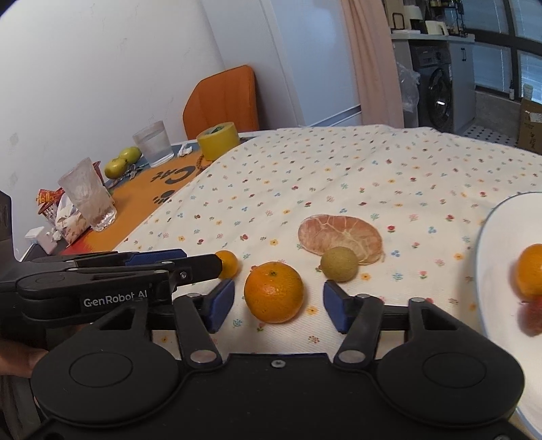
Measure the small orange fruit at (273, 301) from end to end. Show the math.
Real size ≈ 4.2 cm
Edges: (273, 261), (273, 323)
Apparent size = 323 - 261 = 62 px
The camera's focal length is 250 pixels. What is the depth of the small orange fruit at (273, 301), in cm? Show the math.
Depth = focal length · real size / apparent size = 250 · 4.2 / 62 = 16.9 cm
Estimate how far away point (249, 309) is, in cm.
17.2
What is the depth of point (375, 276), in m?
0.176
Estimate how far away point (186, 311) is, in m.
0.080
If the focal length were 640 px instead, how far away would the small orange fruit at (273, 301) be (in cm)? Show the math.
Depth = focal length · real size / apparent size = 640 · 4.2 / 62 = 43.4 cm
